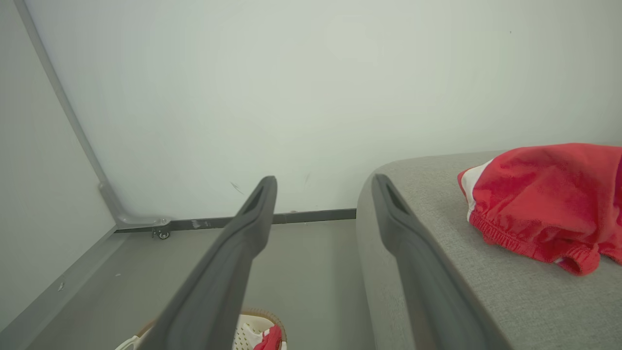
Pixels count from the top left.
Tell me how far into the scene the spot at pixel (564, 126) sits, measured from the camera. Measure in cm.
72.1 centimetres

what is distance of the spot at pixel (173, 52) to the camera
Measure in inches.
27.3 inches

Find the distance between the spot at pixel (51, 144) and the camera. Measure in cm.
72.9 centimetres

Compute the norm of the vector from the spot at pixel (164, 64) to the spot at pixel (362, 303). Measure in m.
0.895 metres

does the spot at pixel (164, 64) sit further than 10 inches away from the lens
yes

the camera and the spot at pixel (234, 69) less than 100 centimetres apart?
yes

